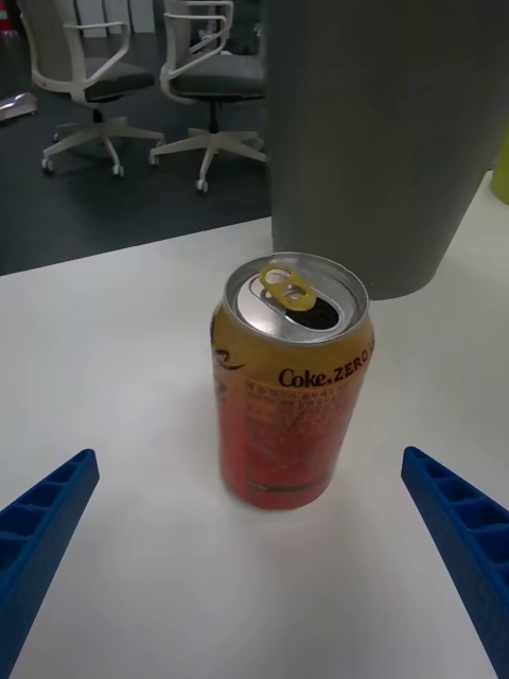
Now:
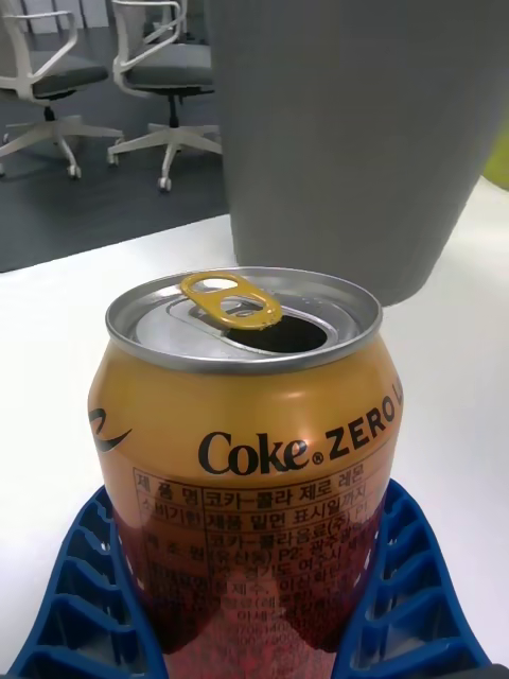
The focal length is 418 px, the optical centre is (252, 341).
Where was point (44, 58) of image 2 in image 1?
[96, 64]
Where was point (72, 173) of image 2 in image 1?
[116, 172]
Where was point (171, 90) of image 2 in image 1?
[213, 98]
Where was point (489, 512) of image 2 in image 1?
[457, 444]
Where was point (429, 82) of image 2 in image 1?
[428, 128]
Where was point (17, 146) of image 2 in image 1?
[66, 146]
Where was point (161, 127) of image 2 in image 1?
[201, 132]
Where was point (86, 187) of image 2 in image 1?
[127, 186]
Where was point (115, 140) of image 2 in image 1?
[156, 142]
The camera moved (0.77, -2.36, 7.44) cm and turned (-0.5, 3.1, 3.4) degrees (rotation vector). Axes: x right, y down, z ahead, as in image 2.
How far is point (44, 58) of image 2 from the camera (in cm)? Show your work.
Same point in image 1: (96, 64)
Lens distortion: small
With the camera's turn undone = (96, 64) rotated by (0.5, -3.1, -3.4) degrees = (52, 63)
Disparity in x = 52 − 44 = 8 px, too small to triangulate
Depth ≈ 188.2 cm
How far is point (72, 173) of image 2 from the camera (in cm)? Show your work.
Same point in image 1: (116, 172)
Lens distortion: small
With the camera's turn undone = (116, 172) rotated by (0.5, -3.1, -3.4) degrees = (80, 174)
Disparity in x = 80 − 72 = 8 px, too small to triangulate
Depth ≈ 213.7 cm
